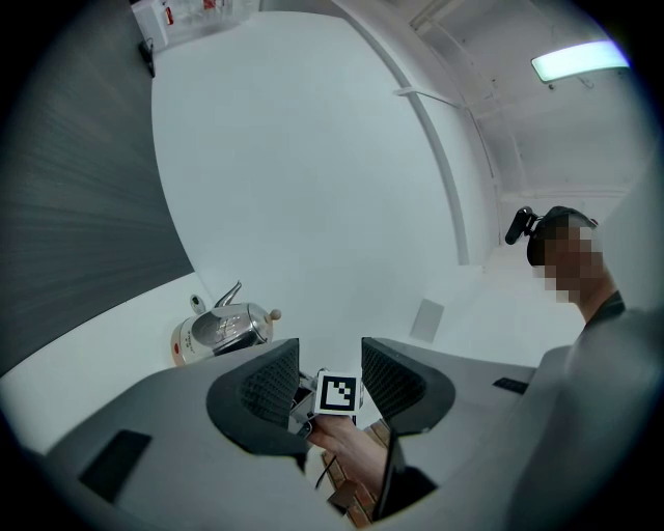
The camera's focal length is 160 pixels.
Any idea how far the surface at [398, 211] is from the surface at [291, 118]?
Roughly 62 centimeters.
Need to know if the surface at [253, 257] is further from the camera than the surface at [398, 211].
No.
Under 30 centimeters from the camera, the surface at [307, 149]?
No.
